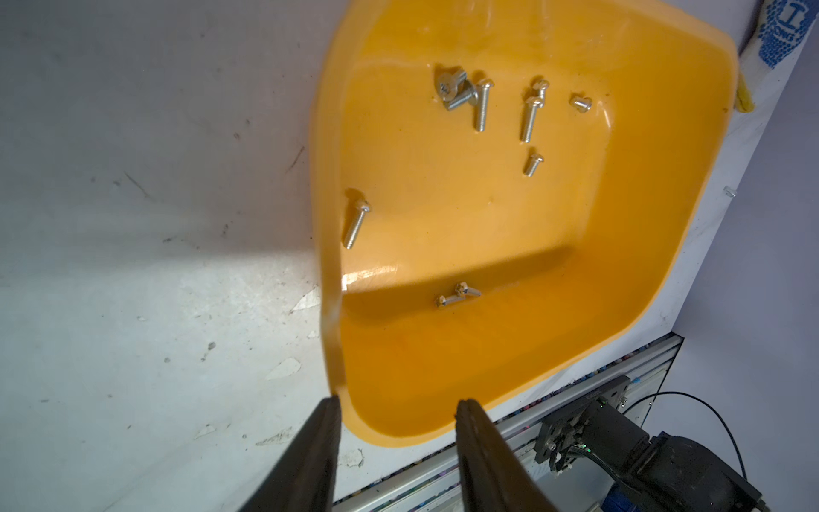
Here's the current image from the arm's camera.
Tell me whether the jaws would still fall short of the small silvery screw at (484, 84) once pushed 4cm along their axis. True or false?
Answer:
True.
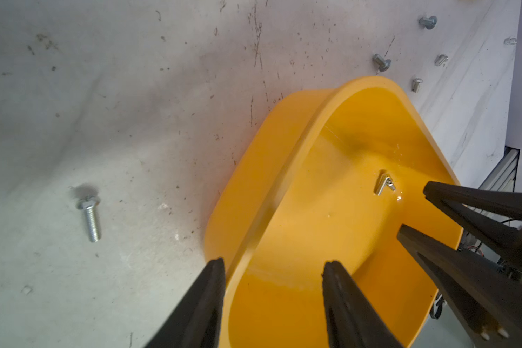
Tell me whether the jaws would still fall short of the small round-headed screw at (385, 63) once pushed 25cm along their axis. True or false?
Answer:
False.
